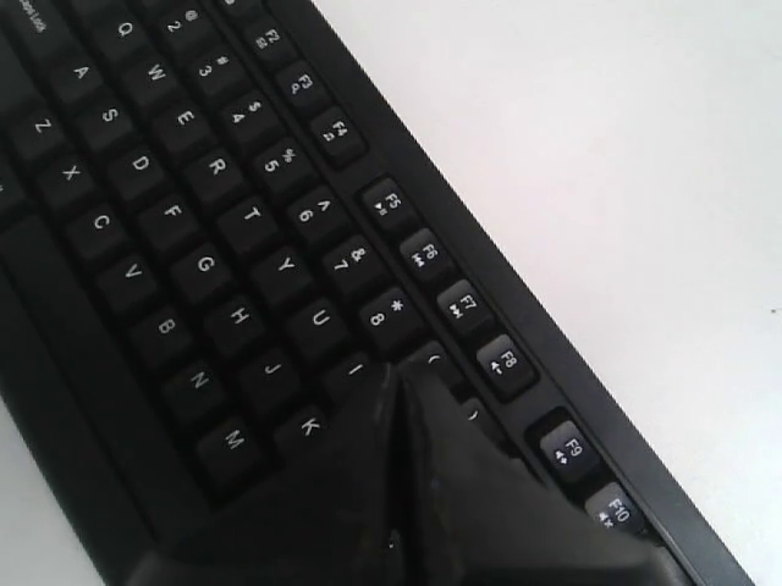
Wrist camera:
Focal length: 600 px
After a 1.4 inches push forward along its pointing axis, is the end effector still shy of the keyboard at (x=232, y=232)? yes
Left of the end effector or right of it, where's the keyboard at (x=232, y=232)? left
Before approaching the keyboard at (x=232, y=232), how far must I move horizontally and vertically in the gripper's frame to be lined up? 1.9 inches to the left, 0.8 inches up
